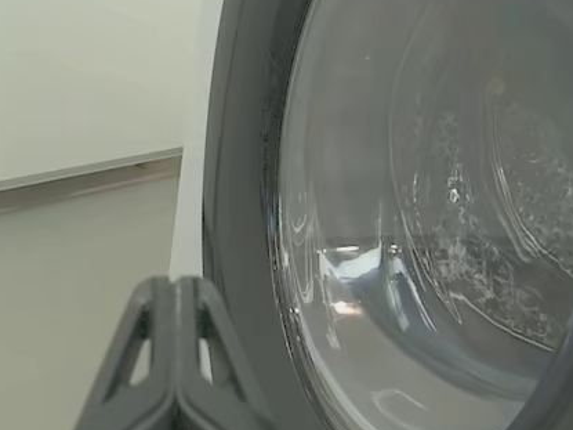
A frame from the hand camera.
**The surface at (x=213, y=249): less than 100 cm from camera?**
Yes.

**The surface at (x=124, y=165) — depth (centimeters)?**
I'd say 133.8 cm.

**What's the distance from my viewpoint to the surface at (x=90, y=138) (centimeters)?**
122.0 cm, roughly.

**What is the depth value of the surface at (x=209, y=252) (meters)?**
Somewhere near 0.572 m.

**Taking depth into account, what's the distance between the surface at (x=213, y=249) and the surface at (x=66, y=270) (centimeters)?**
Approximately 57.8 cm.

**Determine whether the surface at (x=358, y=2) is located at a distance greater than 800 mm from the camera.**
No.

